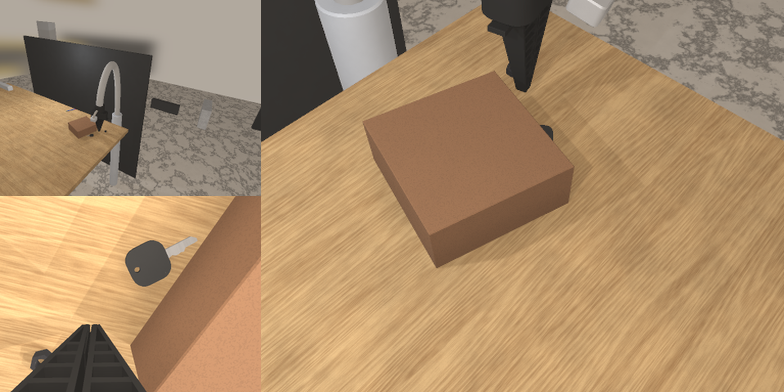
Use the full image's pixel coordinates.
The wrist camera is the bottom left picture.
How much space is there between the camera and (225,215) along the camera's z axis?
14.3 cm

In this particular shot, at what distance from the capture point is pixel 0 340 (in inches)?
6.03

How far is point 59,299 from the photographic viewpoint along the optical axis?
0.493 ft

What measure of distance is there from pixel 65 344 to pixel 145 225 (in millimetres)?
91

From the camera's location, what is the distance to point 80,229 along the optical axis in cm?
13.9

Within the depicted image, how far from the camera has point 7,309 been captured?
14.7 cm

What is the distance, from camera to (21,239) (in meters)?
0.135

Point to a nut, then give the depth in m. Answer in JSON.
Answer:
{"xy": [38, 355], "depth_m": 0.152}

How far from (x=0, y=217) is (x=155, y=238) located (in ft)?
0.336

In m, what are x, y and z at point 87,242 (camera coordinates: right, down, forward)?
(-0.029, -0.034, 0.142)

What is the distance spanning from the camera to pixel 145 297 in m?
0.158

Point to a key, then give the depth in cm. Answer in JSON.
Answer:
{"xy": [153, 260], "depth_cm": 14.8}

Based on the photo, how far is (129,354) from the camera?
0.170 metres

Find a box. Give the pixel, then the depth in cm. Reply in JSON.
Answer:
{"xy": [248, 317], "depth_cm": 10.4}

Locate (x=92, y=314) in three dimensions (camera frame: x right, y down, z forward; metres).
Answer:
(-0.029, 0.015, 0.157)
